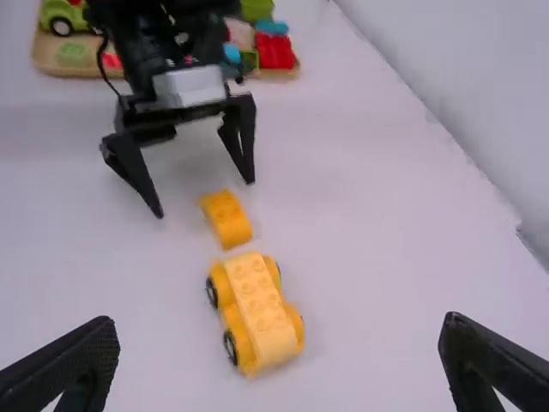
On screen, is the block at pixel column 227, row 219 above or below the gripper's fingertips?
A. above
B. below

A

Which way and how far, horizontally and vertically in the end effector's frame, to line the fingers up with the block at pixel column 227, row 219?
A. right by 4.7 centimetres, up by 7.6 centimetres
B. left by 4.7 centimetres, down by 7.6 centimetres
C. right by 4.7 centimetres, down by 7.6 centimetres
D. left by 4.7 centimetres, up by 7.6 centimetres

B

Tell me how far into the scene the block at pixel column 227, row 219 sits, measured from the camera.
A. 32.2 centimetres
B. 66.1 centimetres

A

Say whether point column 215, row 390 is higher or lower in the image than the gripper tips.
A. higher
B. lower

B

